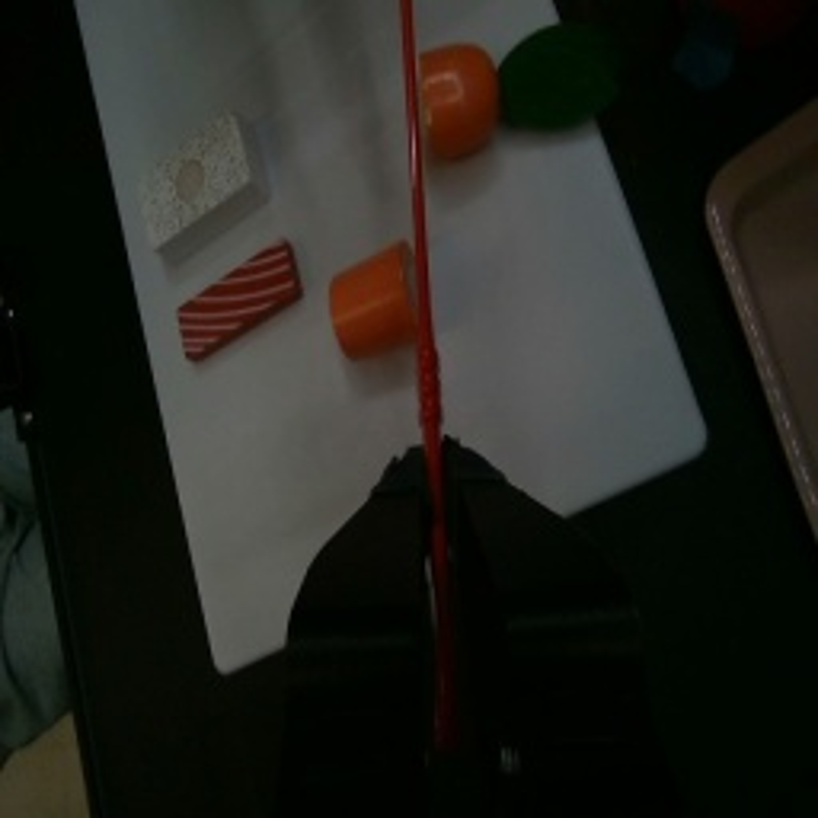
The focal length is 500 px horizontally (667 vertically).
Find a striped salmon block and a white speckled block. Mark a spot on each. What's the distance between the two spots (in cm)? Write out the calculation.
Striped salmon block: at (270, 282), depth ~ 27.3 cm
White speckled block: at (215, 177), depth ~ 27.8 cm
Gap in the image plane ~ 5.5 cm
Depth gap = 27.8 - 27.3 = 0.5 cm
Total distance = sqrt(gap in the image plane**2 + depth gap**2) = sqrt(5.5**2 + 0.5**2) = 5.5 cm
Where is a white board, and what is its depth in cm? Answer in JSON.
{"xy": [563, 372], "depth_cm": 23.7}
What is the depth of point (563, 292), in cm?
24.1
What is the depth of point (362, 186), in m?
0.275
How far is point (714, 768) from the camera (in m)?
0.206
